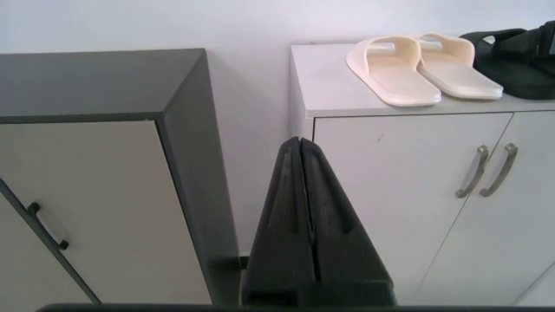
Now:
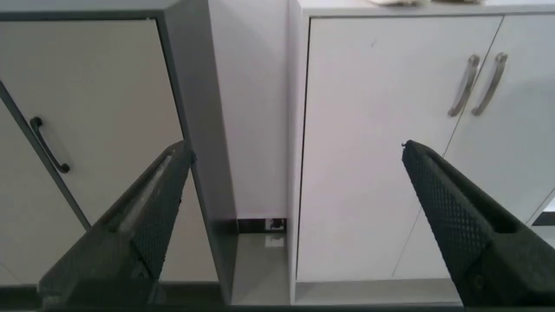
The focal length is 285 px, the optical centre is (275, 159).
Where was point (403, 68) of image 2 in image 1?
[410, 158]
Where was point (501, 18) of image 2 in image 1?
[511, 115]
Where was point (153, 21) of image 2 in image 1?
[152, 121]
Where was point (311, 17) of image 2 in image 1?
[316, 117]
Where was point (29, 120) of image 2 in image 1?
[27, 207]
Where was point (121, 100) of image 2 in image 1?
[120, 188]
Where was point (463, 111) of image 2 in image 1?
[471, 192]
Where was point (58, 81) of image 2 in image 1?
[55, 172]
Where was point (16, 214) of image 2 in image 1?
[14, 279]
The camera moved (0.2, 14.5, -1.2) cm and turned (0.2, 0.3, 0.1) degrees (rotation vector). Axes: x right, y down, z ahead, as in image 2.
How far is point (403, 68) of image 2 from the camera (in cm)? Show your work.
In image 1: (410, 158)
Lens distortion: small
Corrected for the turn = (410, 158) rotated by (-0.2, -0.3, -0.1) degrees = (408, 159)
Disparity in y = 159 - 68 = 91 px
Pixels from centre = 159 - 159 = 0 px
Depth = (focal length × move down - pixels from centre × move ahead) / disparity = (285 × 14.5 - 0 × (-1.2)) / 91 = (4132.5 - 0) / 91 = 4132.5 / 91 = 45.4 cm
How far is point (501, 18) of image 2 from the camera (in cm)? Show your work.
In image 1: (511, 115)
Lens distortion: small
Corrected for the turn = (511, 115) rotated by (-0.2, -0.3, -0.1) degrees = (508, 116)
Disparity in y = 116 - 18 = 98 px
Pixels from centre = 116 - 159 = -43 px
Depth = (focal length × move down - pixels from centre × move ahead) / disparity = (285 × 14.5 - (-43) × (-1.2)) / 98 = (4132.5 - 51.6) / 98 = 4080.9 / 98 = 41.6 cm
